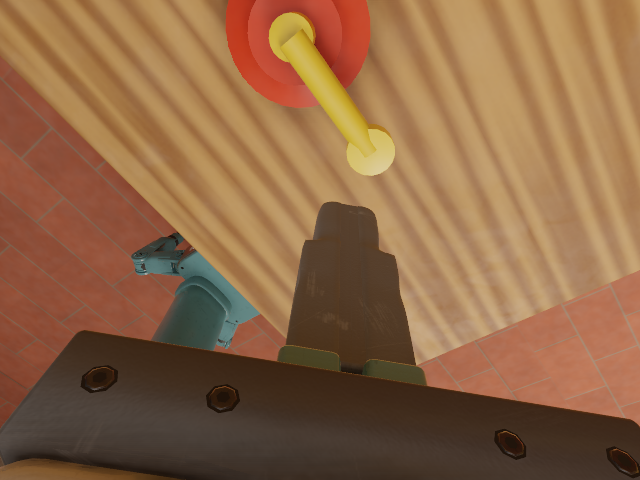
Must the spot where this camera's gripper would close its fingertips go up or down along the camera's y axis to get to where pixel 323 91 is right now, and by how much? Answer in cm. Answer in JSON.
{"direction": "up", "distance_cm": 10.0}

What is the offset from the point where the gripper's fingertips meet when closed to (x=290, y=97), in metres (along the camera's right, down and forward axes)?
(-0.032, -0.114, 0.175)

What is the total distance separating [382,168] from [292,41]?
0.11 m

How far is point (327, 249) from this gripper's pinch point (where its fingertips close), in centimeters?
3.8

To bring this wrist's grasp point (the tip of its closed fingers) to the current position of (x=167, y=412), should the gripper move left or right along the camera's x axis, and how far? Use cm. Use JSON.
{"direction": "left", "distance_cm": 2.9}

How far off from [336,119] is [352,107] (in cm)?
1.4

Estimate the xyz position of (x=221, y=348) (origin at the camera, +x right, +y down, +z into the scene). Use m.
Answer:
(-0.415, 0.457, 1.712)

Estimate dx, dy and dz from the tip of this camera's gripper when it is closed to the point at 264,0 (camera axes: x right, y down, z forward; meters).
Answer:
(-0.046, -0.164, 0.127)

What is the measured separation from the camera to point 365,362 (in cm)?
8.3

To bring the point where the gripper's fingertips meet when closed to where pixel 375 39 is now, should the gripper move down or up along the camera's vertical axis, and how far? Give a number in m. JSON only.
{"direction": "up", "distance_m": 0.170}

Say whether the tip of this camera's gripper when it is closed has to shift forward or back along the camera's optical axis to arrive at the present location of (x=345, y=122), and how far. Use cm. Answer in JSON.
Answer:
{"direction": "forward", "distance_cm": 13.4}

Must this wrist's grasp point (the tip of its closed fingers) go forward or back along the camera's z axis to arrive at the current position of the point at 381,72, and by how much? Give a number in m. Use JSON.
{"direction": "forward", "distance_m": 0.207}

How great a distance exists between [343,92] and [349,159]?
48mm

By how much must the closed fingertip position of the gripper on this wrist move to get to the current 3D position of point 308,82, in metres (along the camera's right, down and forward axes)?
(-0.016, -0.106, 0.124)

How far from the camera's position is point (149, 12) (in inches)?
13.63

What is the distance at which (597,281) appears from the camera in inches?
18.10

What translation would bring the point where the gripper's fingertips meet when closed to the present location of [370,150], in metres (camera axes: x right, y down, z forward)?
(0.029, -0.064, 0.144)

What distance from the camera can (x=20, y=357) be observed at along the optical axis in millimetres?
1814

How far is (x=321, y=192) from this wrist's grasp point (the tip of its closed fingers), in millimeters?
274

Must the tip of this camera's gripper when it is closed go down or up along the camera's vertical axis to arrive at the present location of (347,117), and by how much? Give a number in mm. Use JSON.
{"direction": "up", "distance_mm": 85}
